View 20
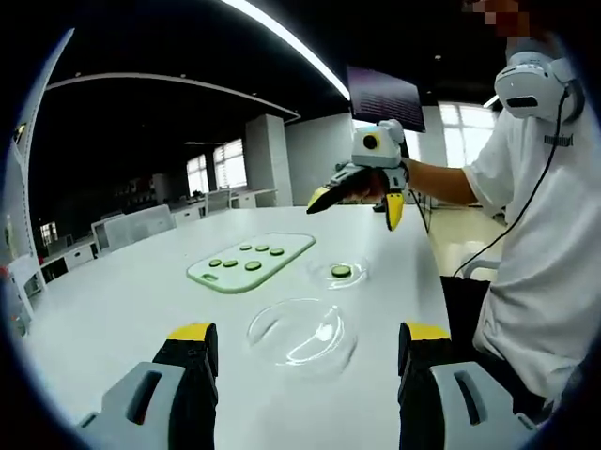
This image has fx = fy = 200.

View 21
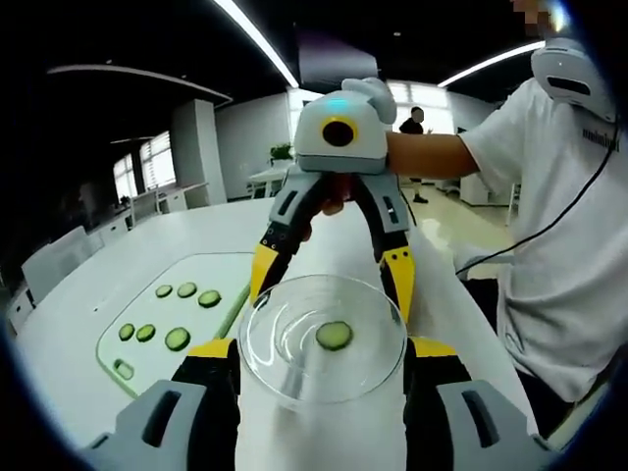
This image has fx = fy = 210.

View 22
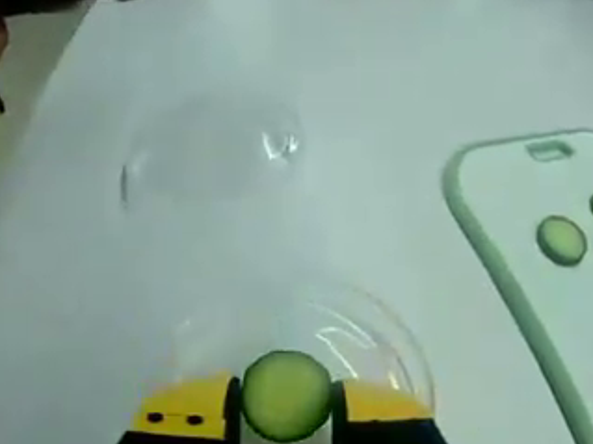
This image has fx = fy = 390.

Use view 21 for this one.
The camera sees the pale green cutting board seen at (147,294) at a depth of 23.6 centimeters.
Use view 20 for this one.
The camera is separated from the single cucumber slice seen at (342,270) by 30.9 centimeters.
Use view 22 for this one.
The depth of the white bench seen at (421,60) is 32.4 centimeters.
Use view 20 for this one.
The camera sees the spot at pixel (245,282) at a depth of 30.4 centimeters.
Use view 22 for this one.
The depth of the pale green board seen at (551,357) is 14.0 centimeters.
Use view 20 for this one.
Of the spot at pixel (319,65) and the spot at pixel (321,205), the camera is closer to the spot at pixel (321,205).
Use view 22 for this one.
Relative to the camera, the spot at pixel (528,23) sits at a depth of 44.3 centimeters.
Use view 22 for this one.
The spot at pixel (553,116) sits 27.2 centimeters from the camera.
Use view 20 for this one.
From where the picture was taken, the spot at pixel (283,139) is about 457.2 centimeters away.
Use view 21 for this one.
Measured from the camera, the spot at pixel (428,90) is 344.1 centimeters away.
